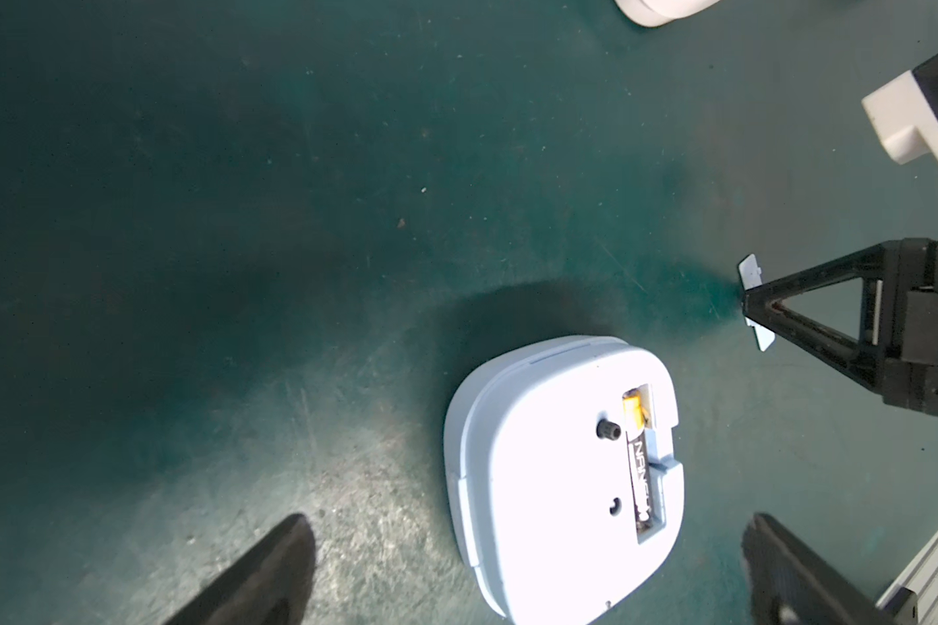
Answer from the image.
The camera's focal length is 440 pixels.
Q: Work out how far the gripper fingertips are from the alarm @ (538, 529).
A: About 5.2 cm.
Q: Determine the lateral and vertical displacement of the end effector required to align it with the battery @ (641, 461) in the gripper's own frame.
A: Right 4.3 cm and down 4.1 cm.
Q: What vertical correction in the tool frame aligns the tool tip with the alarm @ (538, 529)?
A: Down 4.0 cm.
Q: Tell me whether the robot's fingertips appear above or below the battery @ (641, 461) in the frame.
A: Below.
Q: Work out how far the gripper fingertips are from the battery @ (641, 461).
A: About 8.7 cm.
